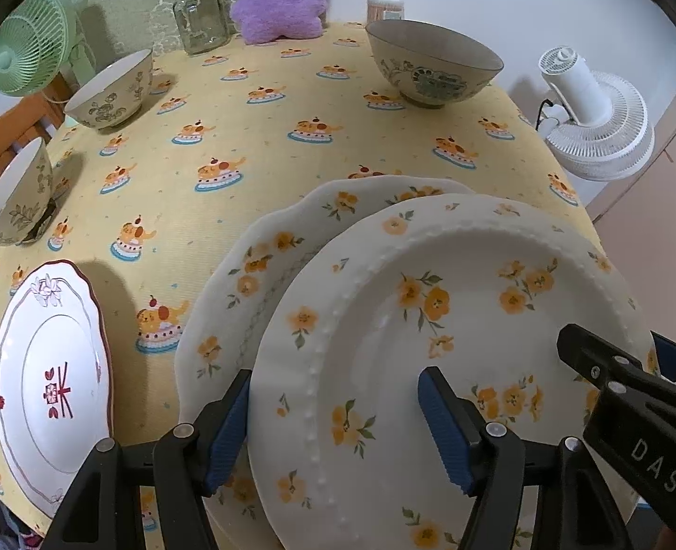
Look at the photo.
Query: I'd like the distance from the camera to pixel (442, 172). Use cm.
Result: Roughly 19.7 centimeters from the viewpoint.
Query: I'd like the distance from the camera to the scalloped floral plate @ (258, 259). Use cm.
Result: Roughly 13.1 centimeters from the viewpoint.
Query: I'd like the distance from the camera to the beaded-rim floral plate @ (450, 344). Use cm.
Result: Roughly 13.0 centimeters from the viewpoint.
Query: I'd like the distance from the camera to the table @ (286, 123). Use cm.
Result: Roughly 21.9 centimeters from the viewpoint.
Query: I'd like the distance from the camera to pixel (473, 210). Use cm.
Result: Roughly 13.2 centimeters from the viewpoint.
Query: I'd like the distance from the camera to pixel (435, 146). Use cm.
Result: Roughly 21.0 centimeters from the viewpoint.
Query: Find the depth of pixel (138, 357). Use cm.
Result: 13.7 centimeters from the camera.
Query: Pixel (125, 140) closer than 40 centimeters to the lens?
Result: Yep.
